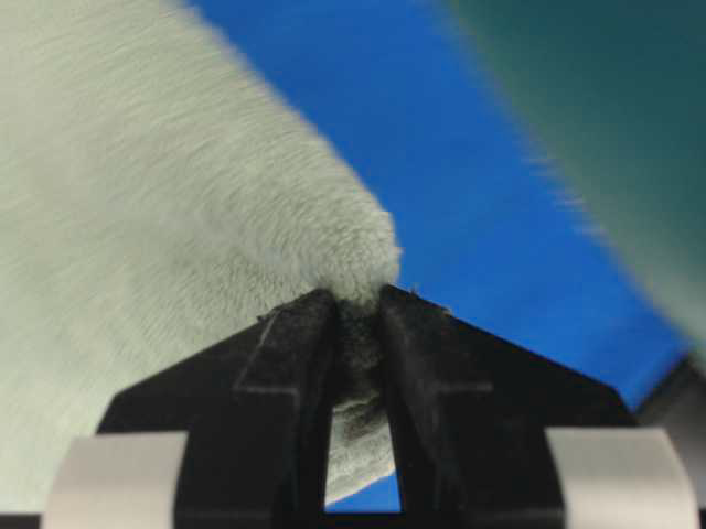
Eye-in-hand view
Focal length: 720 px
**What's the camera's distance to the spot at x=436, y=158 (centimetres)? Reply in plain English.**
The z-distance from the camera to the spot at x=436, y=158 is 49.8 centimetres.

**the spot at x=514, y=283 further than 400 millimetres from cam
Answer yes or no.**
Yes.

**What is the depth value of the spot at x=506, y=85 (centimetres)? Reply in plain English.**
The spot at x=506, y=85 sits 47.4 centimetres from the camera.

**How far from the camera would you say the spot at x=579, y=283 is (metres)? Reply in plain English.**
Relative to the camera, the spot at x=579, y=283 sits at a depth of 0.521 metres.

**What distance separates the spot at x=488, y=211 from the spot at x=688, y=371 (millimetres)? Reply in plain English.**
Going straight from the spot at x=488, y=211 to the spot at x=688, y=371 covers 195 millimetres.

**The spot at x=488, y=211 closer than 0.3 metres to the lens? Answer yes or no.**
No.

